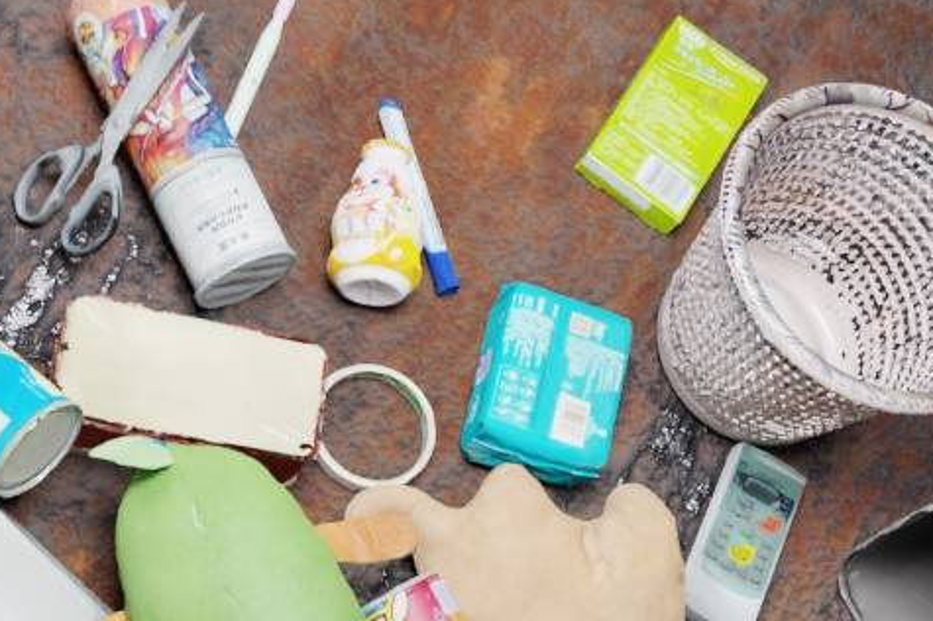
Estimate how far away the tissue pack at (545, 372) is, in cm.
121.1
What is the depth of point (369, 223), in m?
1.175
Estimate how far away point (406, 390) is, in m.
1.174
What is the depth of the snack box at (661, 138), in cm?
132.9
